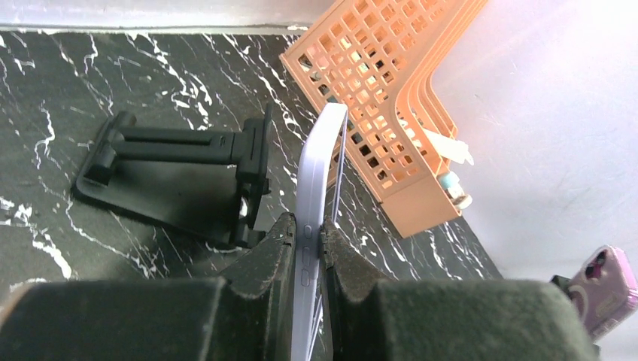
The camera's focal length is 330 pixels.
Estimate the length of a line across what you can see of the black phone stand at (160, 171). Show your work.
Real size ≈ 11.5 cm
Endpoints: (81, 169), (265, 175)
Apparent size = √((265 - 81)² + (175 - 169)²) = 184 px
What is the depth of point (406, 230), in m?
0.475
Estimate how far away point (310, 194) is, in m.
0.132
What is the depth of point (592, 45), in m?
0.570
